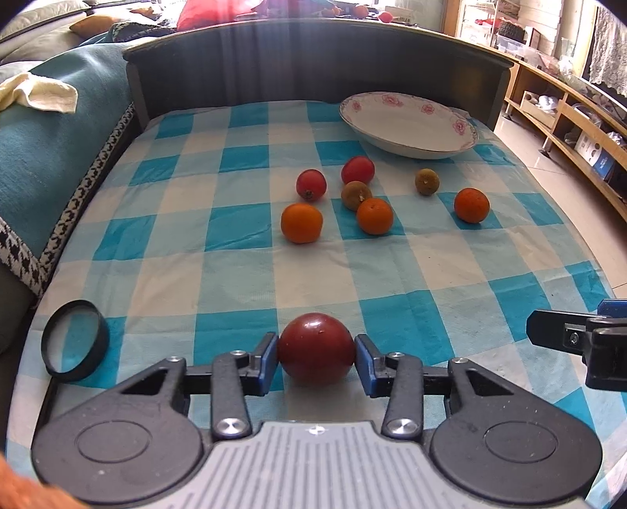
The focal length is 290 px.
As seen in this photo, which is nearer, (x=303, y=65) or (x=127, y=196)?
(x=127, y=196)

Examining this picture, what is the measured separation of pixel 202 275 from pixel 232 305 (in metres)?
0.038

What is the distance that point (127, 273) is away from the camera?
0.663ft

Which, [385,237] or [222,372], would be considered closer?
[222,372]

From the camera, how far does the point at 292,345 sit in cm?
13.0

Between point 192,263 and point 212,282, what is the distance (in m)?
0.026

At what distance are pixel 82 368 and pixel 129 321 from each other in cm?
5.2

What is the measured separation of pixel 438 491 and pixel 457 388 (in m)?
0.041

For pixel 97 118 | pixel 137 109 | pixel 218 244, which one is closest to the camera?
pixel 218 244

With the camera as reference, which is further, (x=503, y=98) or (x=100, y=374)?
(x=503, y=98)

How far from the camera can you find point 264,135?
0.339 meters

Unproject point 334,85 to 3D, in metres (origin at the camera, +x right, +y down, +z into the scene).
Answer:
(0.027, -0.281, 0.374)

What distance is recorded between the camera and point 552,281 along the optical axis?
0.203 metres

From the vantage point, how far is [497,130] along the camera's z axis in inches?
43.66

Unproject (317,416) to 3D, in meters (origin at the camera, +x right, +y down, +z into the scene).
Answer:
(0.001, 0.081, 0.149)

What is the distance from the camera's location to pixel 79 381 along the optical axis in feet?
0.463

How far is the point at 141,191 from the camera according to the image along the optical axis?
0.876 feet

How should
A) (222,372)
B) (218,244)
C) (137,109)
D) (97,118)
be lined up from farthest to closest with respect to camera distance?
(137,109) → (97,118) → (218,244) → (222,372)

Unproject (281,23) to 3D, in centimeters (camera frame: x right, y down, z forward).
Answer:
(-4.6, -33.0, 28.0)

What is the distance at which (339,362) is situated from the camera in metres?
0.129

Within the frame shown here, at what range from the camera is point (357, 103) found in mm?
354

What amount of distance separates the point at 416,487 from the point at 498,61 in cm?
56.4

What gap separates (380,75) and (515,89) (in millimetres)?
1418
